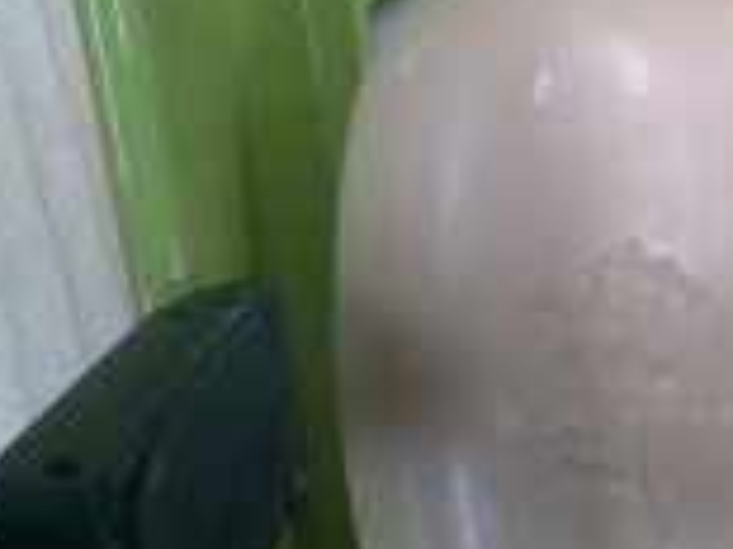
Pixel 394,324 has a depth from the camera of 10.2 cm.
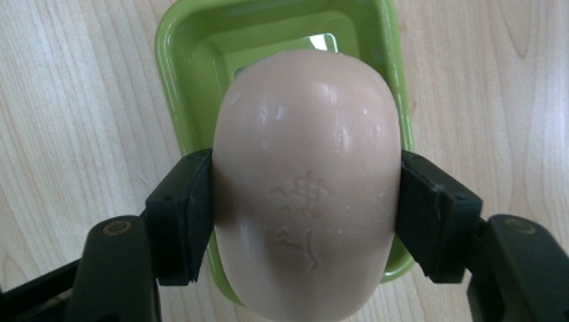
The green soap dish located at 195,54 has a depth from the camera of 12.0 cm.
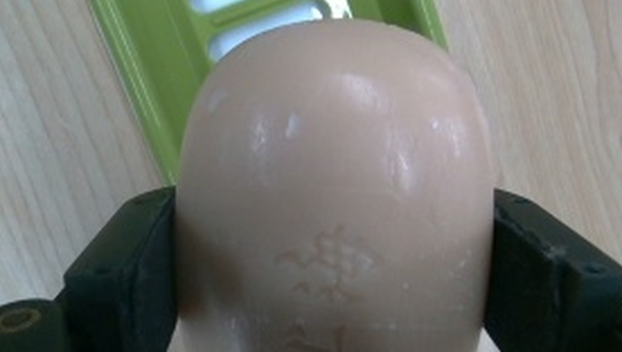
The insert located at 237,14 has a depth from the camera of 16.6 cm.
